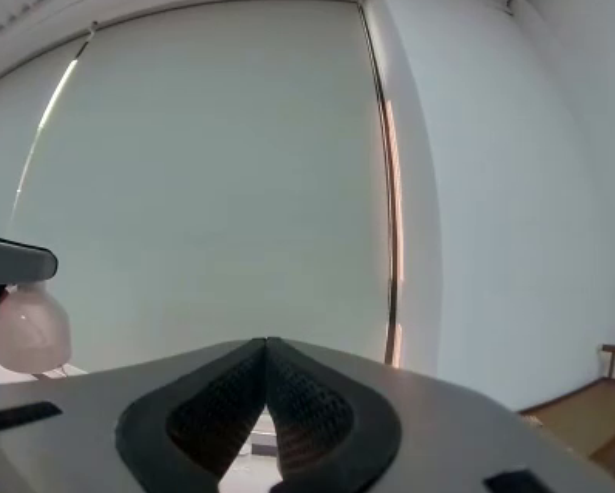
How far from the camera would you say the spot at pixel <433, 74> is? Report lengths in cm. 64 cm
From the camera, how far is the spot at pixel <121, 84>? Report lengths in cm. 74 cm
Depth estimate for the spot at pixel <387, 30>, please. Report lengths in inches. 29 in
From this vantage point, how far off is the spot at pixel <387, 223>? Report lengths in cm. 79 cm
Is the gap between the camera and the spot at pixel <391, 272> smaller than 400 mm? No
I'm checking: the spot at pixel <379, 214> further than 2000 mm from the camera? No
